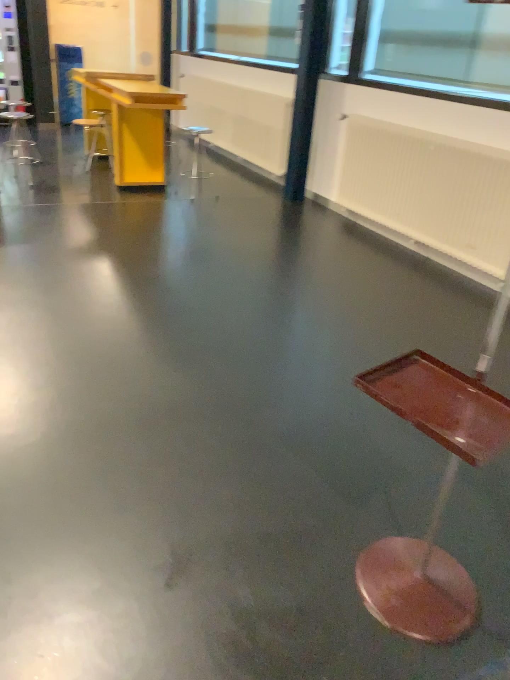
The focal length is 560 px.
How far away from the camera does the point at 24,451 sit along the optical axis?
6.52 ft

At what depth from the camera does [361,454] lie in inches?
83.6

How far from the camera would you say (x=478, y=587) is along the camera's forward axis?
1.63m

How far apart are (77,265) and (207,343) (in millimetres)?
1259

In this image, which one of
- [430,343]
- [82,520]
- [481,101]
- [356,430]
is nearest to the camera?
[82,520]

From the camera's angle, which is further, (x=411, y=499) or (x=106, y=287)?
(x=106, y=287)

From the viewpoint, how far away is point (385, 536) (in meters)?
1.76

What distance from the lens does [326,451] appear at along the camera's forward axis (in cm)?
212

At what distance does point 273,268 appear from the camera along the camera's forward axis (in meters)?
3.79

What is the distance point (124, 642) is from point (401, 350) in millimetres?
1949

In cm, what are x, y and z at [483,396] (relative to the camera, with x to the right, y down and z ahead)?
(51, 14, 126)

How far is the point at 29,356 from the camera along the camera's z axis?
2557 mm

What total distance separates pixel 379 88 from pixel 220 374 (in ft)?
9.99

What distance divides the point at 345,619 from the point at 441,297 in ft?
8.14

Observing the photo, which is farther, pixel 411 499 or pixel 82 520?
pixel 411 499

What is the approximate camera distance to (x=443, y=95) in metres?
3.97

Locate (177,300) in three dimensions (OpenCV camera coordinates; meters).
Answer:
(-0.43, -0.19, 3.22)

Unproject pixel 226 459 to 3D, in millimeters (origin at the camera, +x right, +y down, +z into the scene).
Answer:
(-101, 456, 2029)

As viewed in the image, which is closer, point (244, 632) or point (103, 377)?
point (244, 632)

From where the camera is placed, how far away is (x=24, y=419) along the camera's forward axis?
2.15 metres

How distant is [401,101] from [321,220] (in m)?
1.13

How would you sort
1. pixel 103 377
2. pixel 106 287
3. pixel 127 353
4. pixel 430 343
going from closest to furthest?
pixel 103 377
pixel 127 353
pixel 430 343
pixel 106 287

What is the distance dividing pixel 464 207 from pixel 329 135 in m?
1.69
